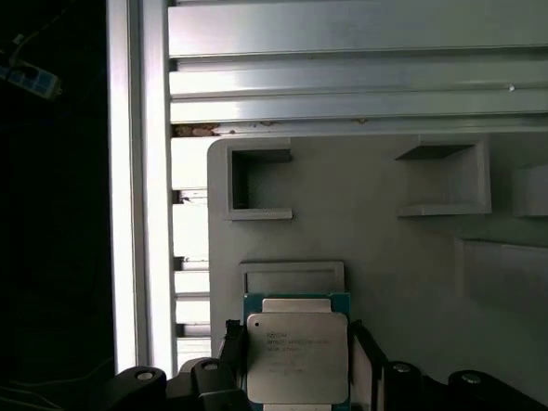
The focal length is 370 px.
Can you tell how far pixel column 317, row 78 is from the camera? [centimetres] Format: JSON -> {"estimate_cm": 22.1}
Compared with pixel column 33, row 337, is pixel column 472, row 146 closer to the camera? Format: JSON -> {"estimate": true}
What depth would a depth sensor at the camera report for the ribbed aluminium table at column 351, row 68? [centimetres] Format: JSON -> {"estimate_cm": 22.1}
